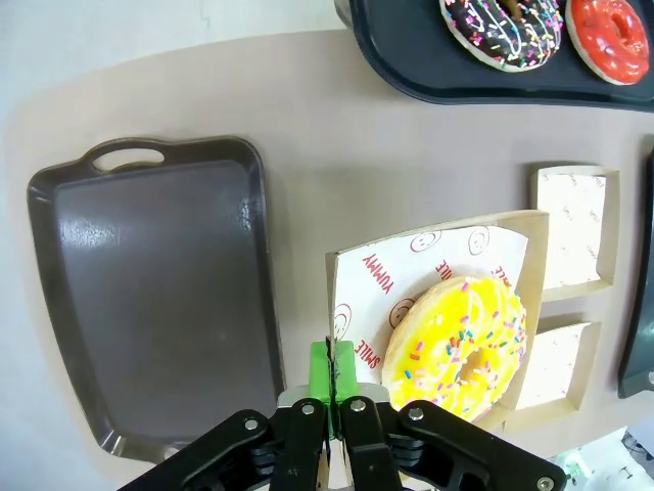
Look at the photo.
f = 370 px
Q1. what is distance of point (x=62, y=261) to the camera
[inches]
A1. About 14.3 inches.

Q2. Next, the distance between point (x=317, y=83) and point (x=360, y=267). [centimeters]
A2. About 25.0 centimeters.

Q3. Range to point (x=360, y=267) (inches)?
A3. About 5.9 inches.

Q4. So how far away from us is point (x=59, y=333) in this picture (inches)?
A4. About 14.3 inches.

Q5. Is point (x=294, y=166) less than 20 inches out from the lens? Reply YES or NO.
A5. YES.

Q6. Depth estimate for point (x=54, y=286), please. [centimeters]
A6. About 35.8 centimeters.

